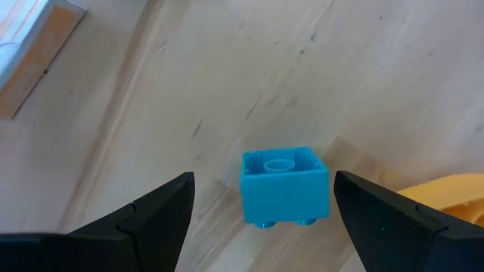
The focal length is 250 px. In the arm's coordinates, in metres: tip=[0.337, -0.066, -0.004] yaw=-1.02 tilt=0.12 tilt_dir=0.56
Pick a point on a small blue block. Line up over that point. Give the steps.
Small blue block: at (285, 185)
Spot straight below the gripper: (266, 180)
Error right in the image ≈ 0.005 m
Error up in the image ≈ 0.008 m, after correcting for the viewing angle (in raw pixels, the point is below the landing spot)
Image right, in the arm's axes = (cos(yaw), sin(yaw)) = (cos(-1.02), sin(-1.02)) = (0.523, -0.852)
Image up, in the arm's axes = (-sin(yaw), cos(yaw)) = (0.852, 0.523)
Move = error right × image right + error up × image up = 0.005 × (0.523, -0.852) + 0.008 × (0.852, 0.523) = (0.009, 0.000) m
New position = tip + move = (0.337, -0.066) + (0.009, 0.000) = (0.346, -0.066) m
Distance to move = √(0.009² + 0.000²) = 0.009 m
Lined up already (within 0.02 m)? 0.009 < 0.02, so yes
